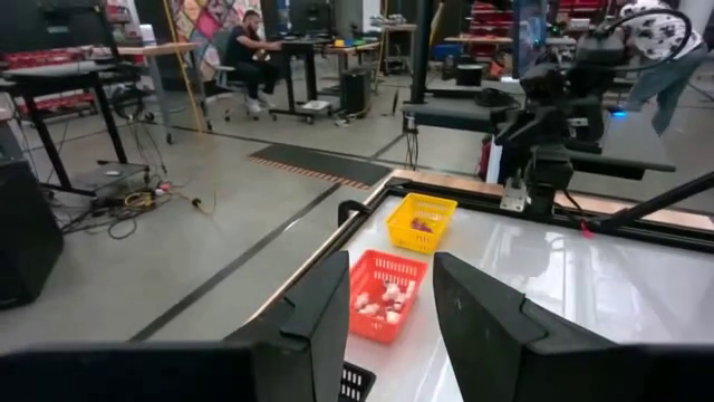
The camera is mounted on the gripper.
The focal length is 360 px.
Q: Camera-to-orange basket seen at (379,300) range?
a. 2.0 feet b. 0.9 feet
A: a
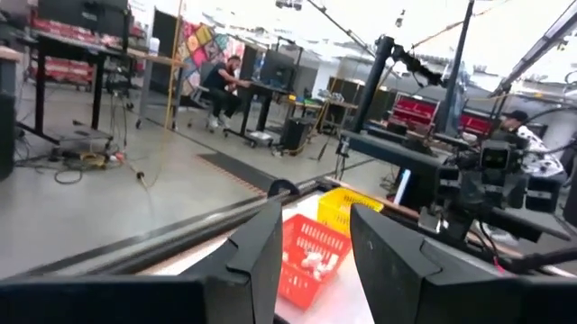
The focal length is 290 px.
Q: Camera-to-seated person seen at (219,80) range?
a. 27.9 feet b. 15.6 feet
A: b
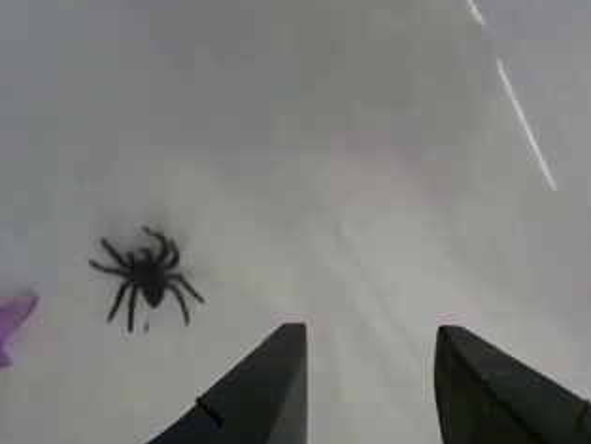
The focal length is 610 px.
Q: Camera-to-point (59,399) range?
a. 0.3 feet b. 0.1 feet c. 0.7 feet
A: c
